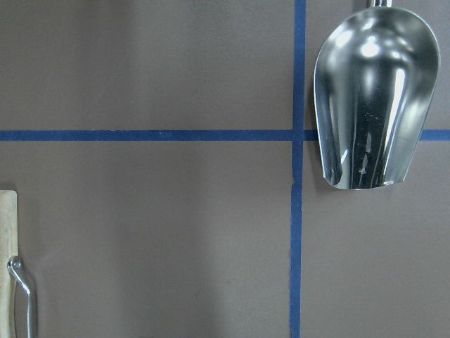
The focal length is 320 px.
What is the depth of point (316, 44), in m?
0.29
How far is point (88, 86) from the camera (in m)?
0.30
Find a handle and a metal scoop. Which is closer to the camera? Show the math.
Handle: pixel (16, 270), depth ~ 30.0 cm
Metal scoop: pixel (377, 65), depth ~ 25.9 cm
Comparison: 25.9 < 30.0
Answer: metal scoop
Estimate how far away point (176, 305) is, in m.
0.31
